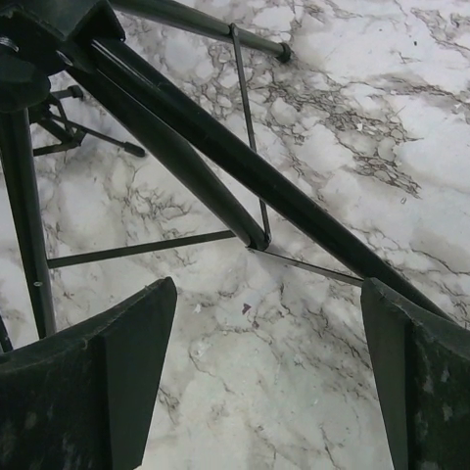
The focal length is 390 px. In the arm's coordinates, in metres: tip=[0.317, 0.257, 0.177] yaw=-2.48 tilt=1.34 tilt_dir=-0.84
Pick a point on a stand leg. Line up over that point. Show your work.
Stand leg: at (11, 126)
Where the gripper would land: (335, 354)
Error right in the picture: about -0.094 m
Error up in the picture: about 0.063 m
Picture right, in the arm's axes = (cos(yaw), sin(yaw)) = (cos(-2.48), sin(-2.48)) = (-0.789, -0.614)
Picture up, in the arm's axes = (-sin(yaw), cos(yaw)) = (0.614, -0.789)
Move = error right * picture right + error up * picture up = -0.094 * (-0.789, -0.614) + 0.063 * (0.614, -0.789) = (0.113, 0.008) m
New position = tip + move = (0.317, 0.257) + (0.113, 0.008) = (0.430, 0.265) m
Length of the move = sqrt(0.113^2 + 0.008^2) = 0.113 m
Lined up before the move (within 0.02 m)? 0.113 >= 0.02, so no
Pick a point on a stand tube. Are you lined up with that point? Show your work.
Stand tube: at (117, 63)
Where the gripper would land: (335, 354)
Error right in the picture: about -0.030 m
Error up in the picture: about 0.060 m
Picture right, in the arm's axes = (cos(yaw), sin(yaw)) = (cos(-2.48), sin(-2.48)) = (-0.789, -0.614)
Picture up, in the arm's axes = (-sin(yaw), cos(yaw)) = (0.614, -0.789)
Move = error right * picture right + error up * picture up = -0.030 * (-0.789, -0.614) + 0.060 * (0.614, -0.789) = (0.061, -0.029) m
New position = tip + move = (0.317, 0.257) + (0.061, -0.029) = (0.378, 0.228) m
Length of the move = sqrt(0.061^2 + (-0.029)^2) = 0.068 m
Lined up (within 0.02 m)? 0.068 >= 0.02, so no
